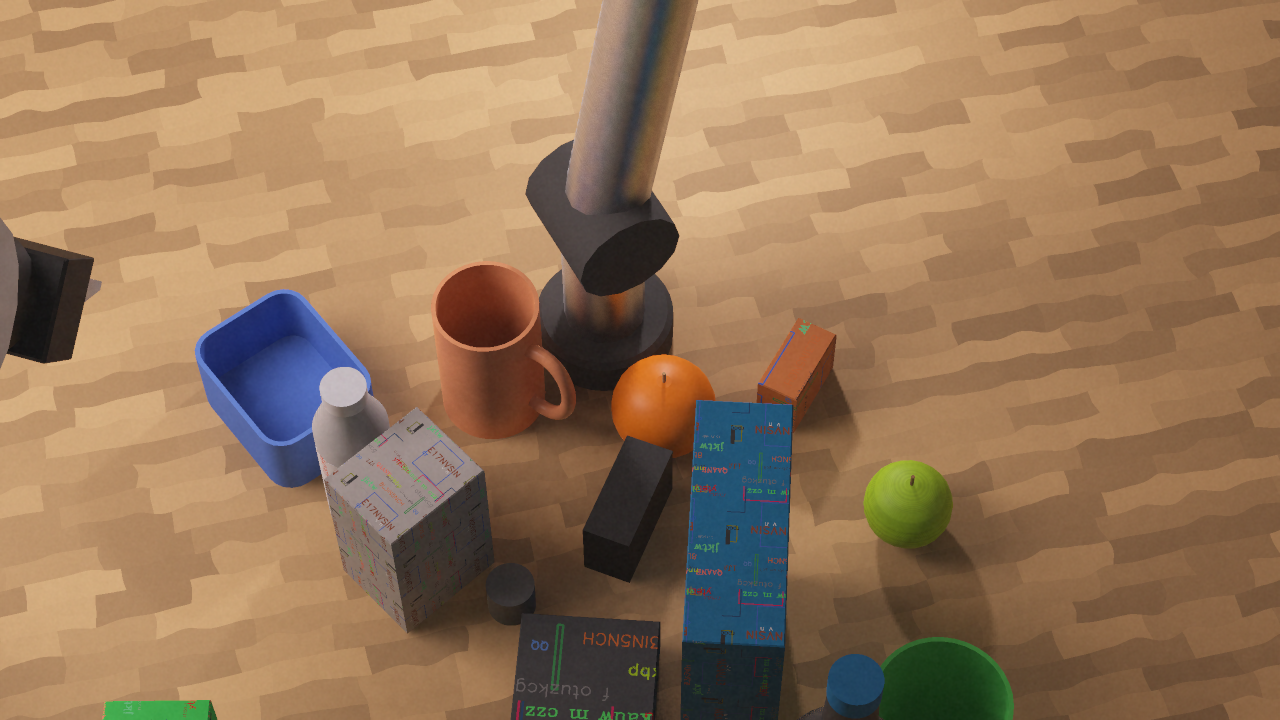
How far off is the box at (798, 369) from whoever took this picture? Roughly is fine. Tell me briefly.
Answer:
About 1.8m from the camera.
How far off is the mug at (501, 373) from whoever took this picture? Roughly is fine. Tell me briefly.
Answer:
About 1.7m from the camera.
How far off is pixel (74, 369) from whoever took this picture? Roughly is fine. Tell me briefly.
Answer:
About 1.8m from the camera.
